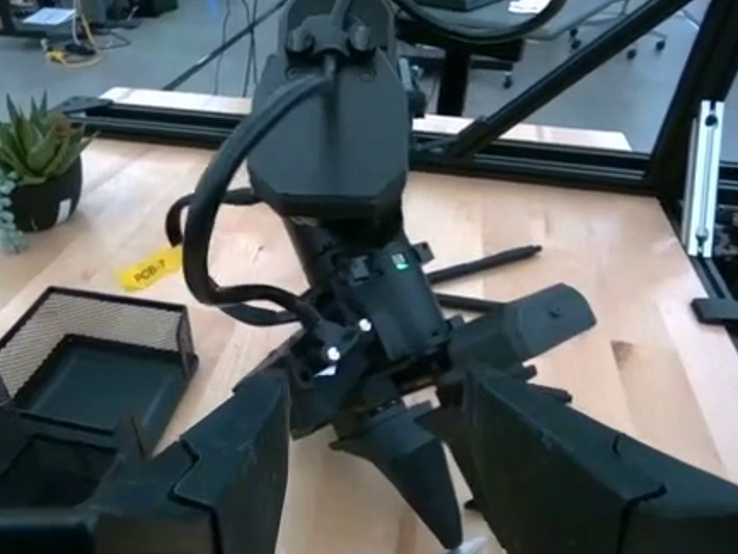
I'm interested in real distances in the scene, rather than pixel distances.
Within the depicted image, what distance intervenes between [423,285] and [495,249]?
244mm

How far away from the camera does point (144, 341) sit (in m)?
0.370

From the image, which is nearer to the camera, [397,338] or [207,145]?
[397,338]

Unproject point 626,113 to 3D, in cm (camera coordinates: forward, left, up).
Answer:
(284.6, -126.0, 80.6)

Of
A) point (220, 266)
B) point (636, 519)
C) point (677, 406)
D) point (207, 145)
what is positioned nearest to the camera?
point (636, 519)

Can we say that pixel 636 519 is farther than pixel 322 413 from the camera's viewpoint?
No

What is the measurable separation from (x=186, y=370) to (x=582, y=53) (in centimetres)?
46.6

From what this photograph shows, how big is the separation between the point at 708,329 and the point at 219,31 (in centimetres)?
451.5

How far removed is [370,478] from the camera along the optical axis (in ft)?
1.048

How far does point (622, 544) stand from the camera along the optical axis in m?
0.061

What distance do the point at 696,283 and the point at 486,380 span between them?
0.475 metres

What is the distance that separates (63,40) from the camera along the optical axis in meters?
3.780

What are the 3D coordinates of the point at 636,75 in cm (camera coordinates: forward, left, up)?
(334.1, -153.6, 116.1)

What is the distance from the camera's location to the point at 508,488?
87mm

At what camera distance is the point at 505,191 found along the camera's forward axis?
0.611m

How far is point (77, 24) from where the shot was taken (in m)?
3.858

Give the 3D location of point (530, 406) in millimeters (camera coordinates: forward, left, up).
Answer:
(87, -25, -20)

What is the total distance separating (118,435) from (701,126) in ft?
1.884

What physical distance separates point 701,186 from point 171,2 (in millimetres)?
5180

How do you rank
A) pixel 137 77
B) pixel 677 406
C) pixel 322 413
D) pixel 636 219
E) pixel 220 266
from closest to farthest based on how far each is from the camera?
pixel 322 413
pixel 677 406
pixel 220 266
pixel 636 219
pixel 137 77

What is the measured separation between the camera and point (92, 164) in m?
0.618

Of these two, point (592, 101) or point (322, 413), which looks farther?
point (592, 101)

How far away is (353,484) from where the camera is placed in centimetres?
31.6
